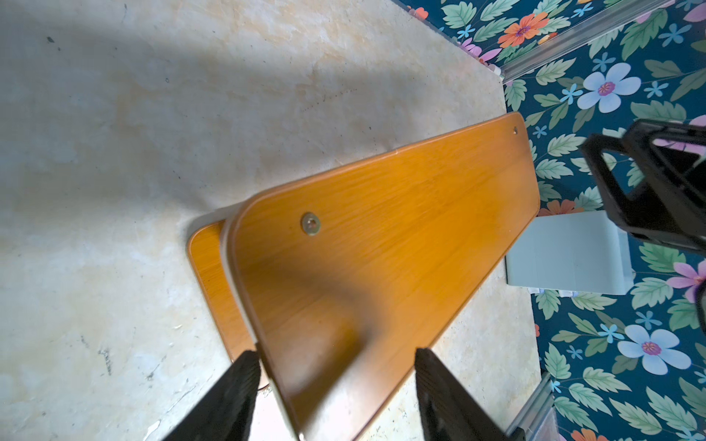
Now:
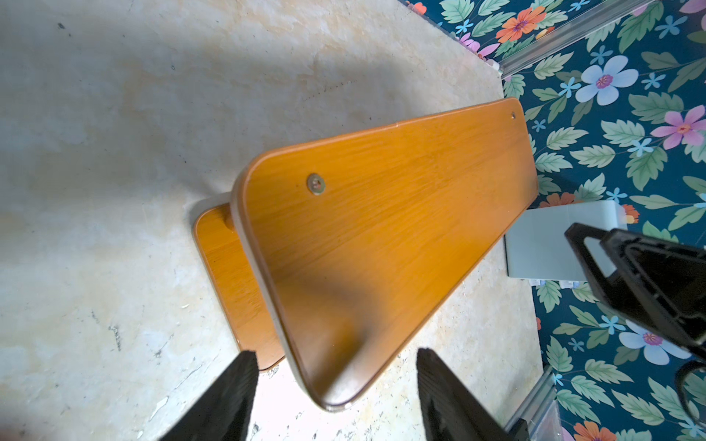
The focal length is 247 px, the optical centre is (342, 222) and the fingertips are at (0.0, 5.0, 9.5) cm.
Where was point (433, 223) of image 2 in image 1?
[433, 251]
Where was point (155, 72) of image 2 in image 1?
[149, 86]
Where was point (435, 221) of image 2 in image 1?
[435, 248]
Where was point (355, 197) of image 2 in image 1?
[352, 233]
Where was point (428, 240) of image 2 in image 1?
[428, 269]
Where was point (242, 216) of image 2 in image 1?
[231, 265]
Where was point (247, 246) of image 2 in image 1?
[236, 297]
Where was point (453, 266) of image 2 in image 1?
[453, 293]
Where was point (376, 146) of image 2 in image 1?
[375, 176]
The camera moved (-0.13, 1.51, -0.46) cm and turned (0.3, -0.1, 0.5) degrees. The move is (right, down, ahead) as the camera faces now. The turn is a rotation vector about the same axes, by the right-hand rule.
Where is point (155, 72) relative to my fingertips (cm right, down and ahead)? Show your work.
Same point in image 1: (149, 86)
Lens distortion: small, but non-square pixels can throw off triangulation
Depth by eye: about 19.4 cm
Right of the camera: about -14.7 cm
Down from the camera: about -11.1 cm
Offset = (right, down, depth) - fingertips = (-14.7, -11.1, 19.4) - (0.0, 5.0, 9.5) = (-14.7, -16.1, 9.9) cm
Between the fingers? no
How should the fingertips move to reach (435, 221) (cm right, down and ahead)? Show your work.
Same point in image 1: (435, 248)
Lens distortion: small
With the camera's turn undone = (435, 248) rotated by (-0.3, 0.1, -0.5) degrees = (436, 249)
Parallax in y = 249 - 221 = 28 px
Pixels from centre = 249 - 222 = 27 px
Depth = (focal length * move down - pixels from centre * move ahead) / parallax = (247 * 1.51 - 27 * (-0.46)) / 28 = (372.97 - (-12.42)) / 28 = 385.39 / 28 = 13.8 cm
Right of the camera = (x - centre x) * depth / focal length = (435 - 342) * 13.8 / 247 = 5.2 cm
Down from the camera = (y - centre y) * depth / focal length = (221 - 222) * 13.8 / 247 = -0.1 cm
Offset = (right, down, depth) - fingertips = (5.2, -0.1, 13.8) - (0.0, 5.0, 9.5) = (5.2, -5.1, 4.3) cm
Between the fingers? no
